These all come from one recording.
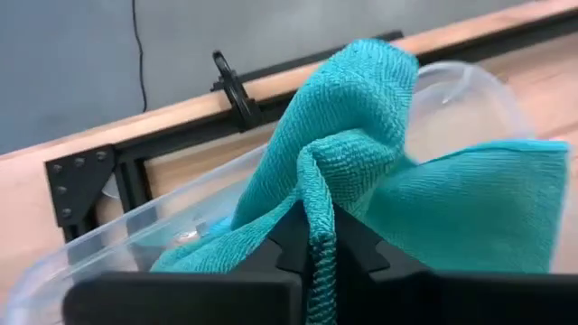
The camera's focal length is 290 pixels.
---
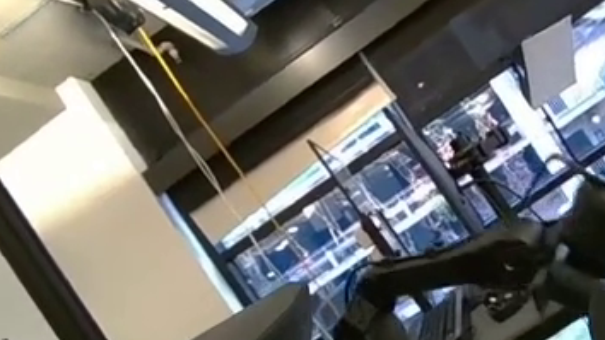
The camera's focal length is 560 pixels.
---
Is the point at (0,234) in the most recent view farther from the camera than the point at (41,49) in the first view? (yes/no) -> No.
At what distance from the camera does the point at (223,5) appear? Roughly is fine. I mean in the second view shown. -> 2.45m.
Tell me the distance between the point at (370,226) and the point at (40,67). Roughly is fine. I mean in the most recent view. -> 2.43m.
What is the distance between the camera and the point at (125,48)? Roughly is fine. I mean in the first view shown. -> 1.19m.
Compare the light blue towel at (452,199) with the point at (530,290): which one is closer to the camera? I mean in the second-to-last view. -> The point at (530,290).
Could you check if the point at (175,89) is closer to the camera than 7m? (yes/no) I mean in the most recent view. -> Yes.
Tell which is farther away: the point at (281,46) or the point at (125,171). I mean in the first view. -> The point at (281,46).
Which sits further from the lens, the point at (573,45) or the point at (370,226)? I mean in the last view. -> The point at (573,45).
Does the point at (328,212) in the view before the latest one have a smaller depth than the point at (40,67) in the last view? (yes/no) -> Yes.
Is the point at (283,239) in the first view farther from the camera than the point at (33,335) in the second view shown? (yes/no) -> No.
